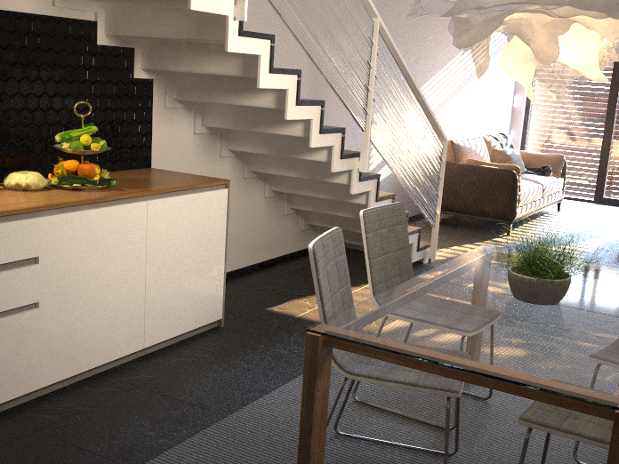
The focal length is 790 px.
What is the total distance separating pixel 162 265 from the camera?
412 cm

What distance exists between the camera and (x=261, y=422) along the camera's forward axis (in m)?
3.44

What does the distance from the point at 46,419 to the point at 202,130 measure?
239 centimetres

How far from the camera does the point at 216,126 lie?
16.7ft

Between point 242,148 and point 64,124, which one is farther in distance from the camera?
point 242,148

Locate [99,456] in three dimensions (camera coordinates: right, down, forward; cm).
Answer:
(-82, 88, 306)

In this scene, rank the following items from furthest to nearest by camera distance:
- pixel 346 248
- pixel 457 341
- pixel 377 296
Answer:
pixel 346 248 → pixel 377 296 → pixel 457 341

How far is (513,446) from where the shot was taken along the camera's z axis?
338 cm

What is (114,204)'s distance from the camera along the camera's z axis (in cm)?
377

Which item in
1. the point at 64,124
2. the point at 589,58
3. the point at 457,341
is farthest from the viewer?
the point at 64,124

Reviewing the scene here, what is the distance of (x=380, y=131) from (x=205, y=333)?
1861 millimetres

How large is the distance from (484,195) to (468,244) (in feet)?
2.77

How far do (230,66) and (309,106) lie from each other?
571mm

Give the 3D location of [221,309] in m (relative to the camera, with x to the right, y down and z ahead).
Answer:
(-0.52, 0.46, 4.66)

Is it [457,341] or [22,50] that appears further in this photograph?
[22,50]

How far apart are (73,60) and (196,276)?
133cm

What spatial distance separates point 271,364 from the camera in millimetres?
4156

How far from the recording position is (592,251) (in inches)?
303

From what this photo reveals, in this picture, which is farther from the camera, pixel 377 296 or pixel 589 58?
pixel 377 296

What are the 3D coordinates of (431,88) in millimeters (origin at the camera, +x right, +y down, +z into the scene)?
(1320, -1549, 8534)

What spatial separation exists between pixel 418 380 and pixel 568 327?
555mm

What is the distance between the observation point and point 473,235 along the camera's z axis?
8.08 metres

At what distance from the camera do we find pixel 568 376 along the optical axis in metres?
2.26
